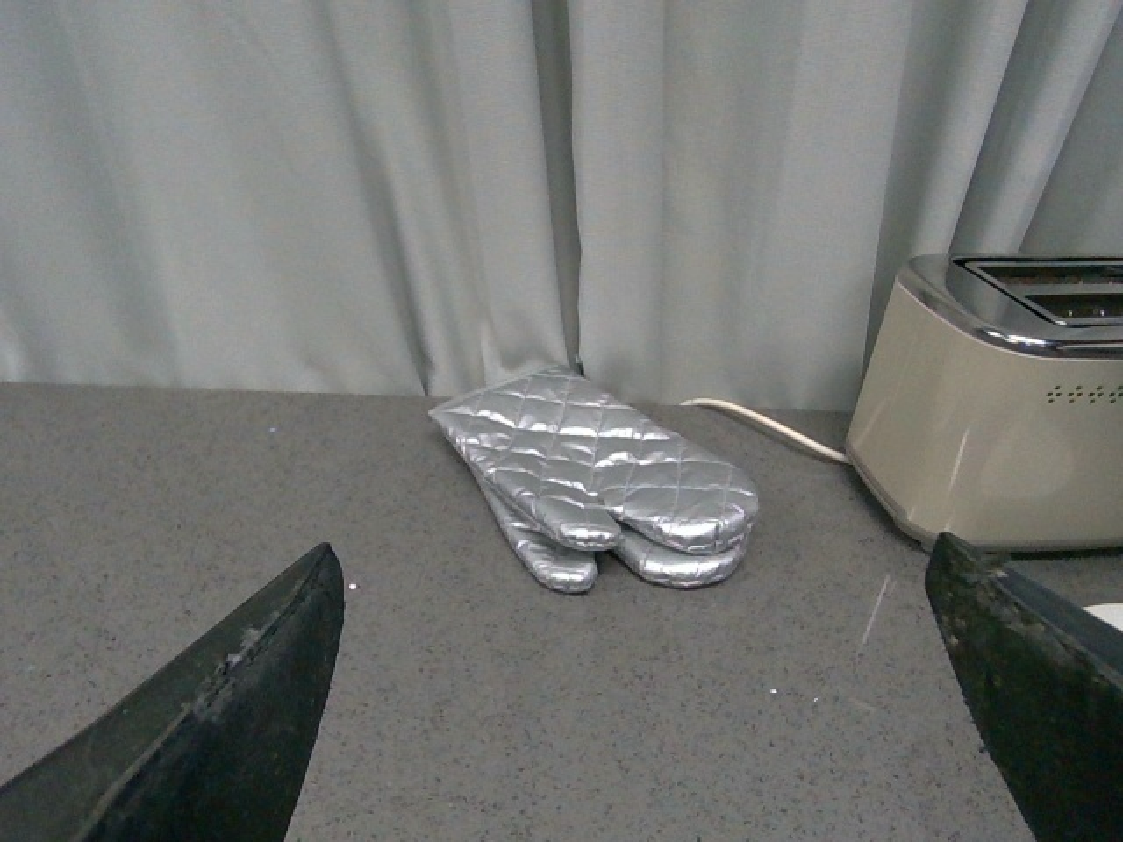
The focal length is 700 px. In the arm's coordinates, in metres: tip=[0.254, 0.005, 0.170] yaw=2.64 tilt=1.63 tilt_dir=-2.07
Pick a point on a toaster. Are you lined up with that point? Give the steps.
Toaster: pixel (990, 421)
Where the gripper would land if it went straight down: below the image
Error right in the image ≈ 0.271 m
Error up in the image ≈ 0.322 m
Image right, in the arm's axes = (cos(yaw), sin(yaw)) = (cos(2.64), sin(2.64)) = (-0.877, 0.481)
Image up, in the arm's axes = (-sin(yaw), cos(yaw)) = (-0.481, -0.877)
Move = error right × image right + error up × image up = 0.271 × (-0.877, 0.481) + 0.322 × (-0.481, -0.877) = (-0.393, -0.152) m
Goal = tip + move = (0.254, 0.005) + (-0.393, -0.152) = (-0.139, -0.147) m
Length of the move = √((-0.393)² + (-0.152)²) = 0.421 m
Lined up (within 0.02 m)? 0.421 ≥ 0.02, so no
